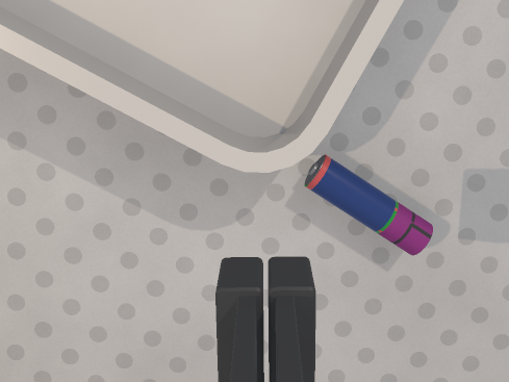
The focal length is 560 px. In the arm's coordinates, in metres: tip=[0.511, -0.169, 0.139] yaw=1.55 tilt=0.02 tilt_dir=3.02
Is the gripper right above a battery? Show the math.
Battery: pixel (368, 205)
Going straight down, the gripper lands at: (264, 190)
Offset right in the picture ≈ 0.038 m
Offset up in the picture ≈ -0.002 m
Picture right, in the arm's axes = (cos(yaw), sin(yaw)) = (cos(1.55), sin(1.55)) = (0.021, 1.000)
Picture up, in the arm's axes = (-sin(yaw), cos(yaw)) = (-1.000, 0.021)
Move = offset right × picture right + offset up × picture up = 0.038 × (0.021, 1.000) + (-0.002) × (-1.000, 0.021) = (0.003, 0.038) m
Target = tip + move = (0.511, -0.169) + (0.003, 0.038) = (0.514, -0.131) m
Distance to move = √(0.003² + 0.038²) = 0.038 m
Lined up (within 0.02 m)? 0.038 ≥ 0.02, so no
